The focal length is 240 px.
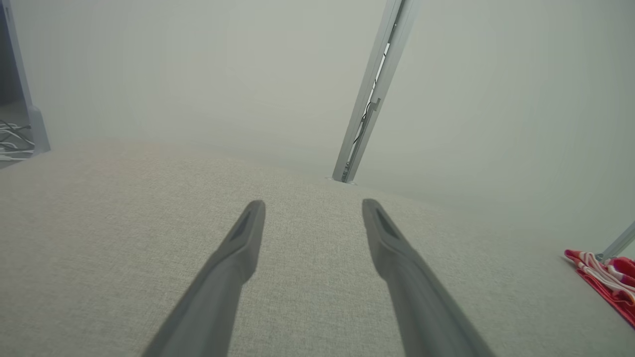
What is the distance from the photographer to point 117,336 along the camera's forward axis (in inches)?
6.27

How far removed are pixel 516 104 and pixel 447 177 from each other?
0.264 m

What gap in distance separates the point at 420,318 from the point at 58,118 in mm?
1090

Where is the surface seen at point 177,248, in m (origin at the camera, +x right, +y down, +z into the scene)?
(-0.134, 0.059, 0.231)

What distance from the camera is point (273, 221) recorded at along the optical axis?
0.300m

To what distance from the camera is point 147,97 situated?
0.676m

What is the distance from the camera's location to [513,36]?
1.886ft

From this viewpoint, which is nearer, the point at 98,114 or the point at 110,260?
the point at 110,260

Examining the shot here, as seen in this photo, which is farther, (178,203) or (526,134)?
(526,134)

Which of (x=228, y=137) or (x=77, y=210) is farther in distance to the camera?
(x=228, y=137)

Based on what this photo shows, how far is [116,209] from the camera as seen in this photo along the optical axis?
25.7cm

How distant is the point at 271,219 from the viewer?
30.1 centimetres

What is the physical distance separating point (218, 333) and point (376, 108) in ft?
2.261

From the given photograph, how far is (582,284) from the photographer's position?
0.358 metres

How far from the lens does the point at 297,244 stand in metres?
0.274

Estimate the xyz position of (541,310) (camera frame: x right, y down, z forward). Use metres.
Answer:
(0.269, 0.149, 0.278)

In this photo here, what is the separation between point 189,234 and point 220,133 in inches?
21.05
